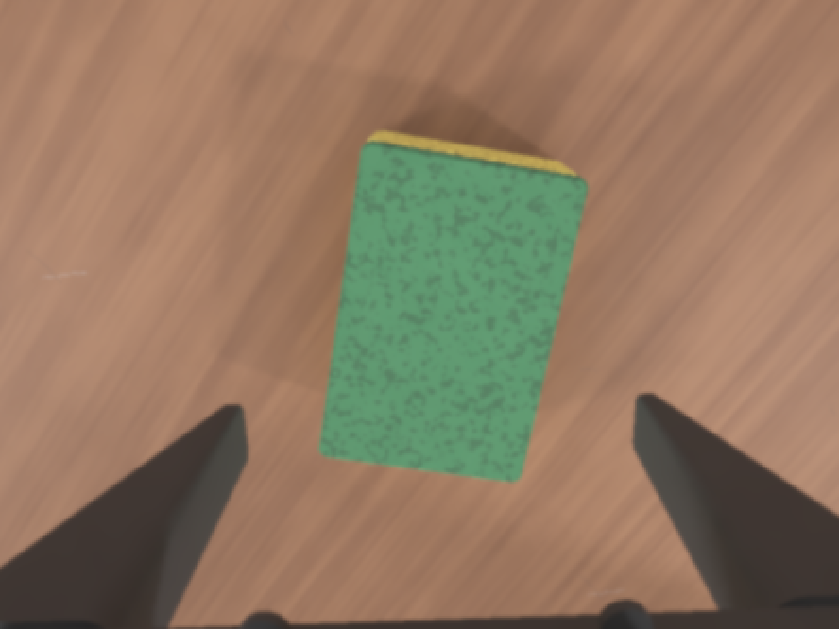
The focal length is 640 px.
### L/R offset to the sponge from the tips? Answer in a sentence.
It's 3 mm right.

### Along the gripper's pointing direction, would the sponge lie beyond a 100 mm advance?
Nope

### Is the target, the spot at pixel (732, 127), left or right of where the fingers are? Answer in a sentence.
For the spot at pixel (732, 127), it's right.

